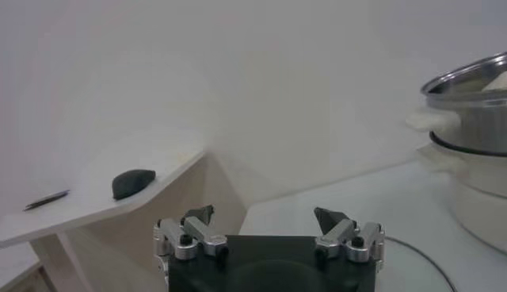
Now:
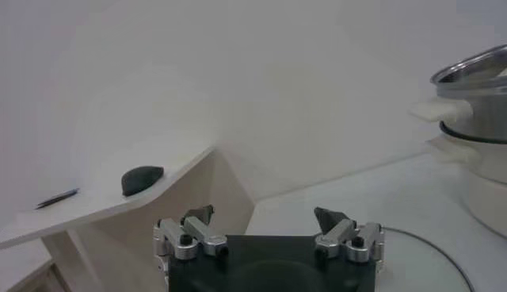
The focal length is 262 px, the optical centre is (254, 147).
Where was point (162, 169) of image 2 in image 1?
[153, 172]
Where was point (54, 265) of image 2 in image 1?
[42, 268]
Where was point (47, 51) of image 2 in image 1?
[39, 50]
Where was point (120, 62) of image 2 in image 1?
[113, 63]
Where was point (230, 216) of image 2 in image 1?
[223, 219]
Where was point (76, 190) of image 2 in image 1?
[66, 192]
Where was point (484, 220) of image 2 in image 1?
[471, 228]
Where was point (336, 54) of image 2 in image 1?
[330, 60]
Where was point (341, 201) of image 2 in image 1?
[333, 206]
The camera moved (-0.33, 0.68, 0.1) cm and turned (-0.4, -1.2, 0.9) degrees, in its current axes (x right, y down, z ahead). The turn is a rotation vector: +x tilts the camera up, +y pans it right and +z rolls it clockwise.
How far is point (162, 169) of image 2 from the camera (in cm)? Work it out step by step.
Same point in image 1: (153, 172)
Lens distortion: small
Without the rotation = (153, 172) rotated by (0.4, 1.2, -0.9) degrees = (160, 171)
Shift in x = 160 - 162 = -2 px, too small to triangulate
Depth by eye ~ 54.5 cm
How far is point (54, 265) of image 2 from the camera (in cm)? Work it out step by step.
Same point in image 1: (42, 268)
Lens distortion: small
Without the rotation = (42, 268) rotated by (0.4, 1.2, -0.9) degrees = (53, 267)
Shift in y = 267 - 265 = 2 px, too small to triangulate
Depth by eye ~ 99.9 cm
